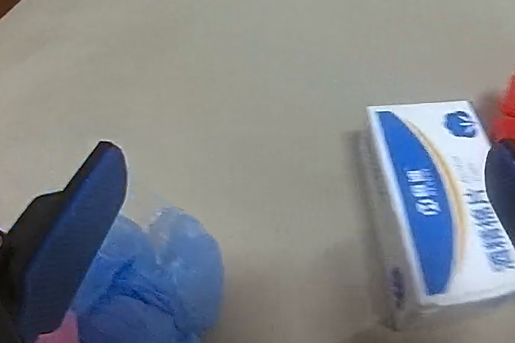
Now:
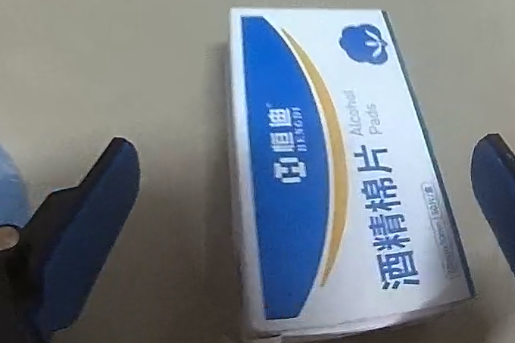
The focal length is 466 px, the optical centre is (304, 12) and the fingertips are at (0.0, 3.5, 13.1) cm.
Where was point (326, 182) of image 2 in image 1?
[450, 212]
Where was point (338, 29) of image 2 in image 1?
[441, 115]
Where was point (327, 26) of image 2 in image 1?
[433, 114]
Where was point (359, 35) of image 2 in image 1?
[455, 119]
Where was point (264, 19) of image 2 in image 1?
[391, 112]
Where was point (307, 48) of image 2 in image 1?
[423, 130]
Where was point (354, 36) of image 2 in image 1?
[452, 120]
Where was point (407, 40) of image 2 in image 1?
[481, 119]
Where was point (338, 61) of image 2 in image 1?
[444, 137]
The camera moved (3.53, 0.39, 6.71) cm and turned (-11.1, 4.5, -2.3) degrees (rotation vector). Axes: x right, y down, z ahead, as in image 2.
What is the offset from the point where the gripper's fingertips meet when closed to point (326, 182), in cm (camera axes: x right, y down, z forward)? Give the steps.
Match in image 1: (450, 212)
Lens distortion: too large to triangulate
Depth by eye ≈ 11.1 cm
Right of the camera ≈ 0.5 cm
Down from the camera ≈ 4.3 cm
Offset = (right, down, depth) - fingertips = (0.5, 4.3, 11.1) - (0.0, 3.5, 13.1) = (0.5, 0.8, -2.0) cm
Would closing now pinch that exact spot? yes
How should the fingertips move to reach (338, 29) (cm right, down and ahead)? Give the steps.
Match in image 1: (441, 115)
Lens distortion: too large to triangulate
Depth by eye ≈ 15.2 cm
Right of the camera = (x - centre x) × depth / focal length = (338 - 304) × 15.2 / 466 = 1.1 cm
Down from the camera = (y - centre y) × depth / focal length = (29 - 12) × 15.2 / 466 = 0.6 cm
Offset = (right, down, depth) - fingertips = (1.1, 0.6, 15.2) - (0.0, 3.5, 13.1) = (1.1, -2.9, 2.1) cm
Would closing now pinch that exact spot? no
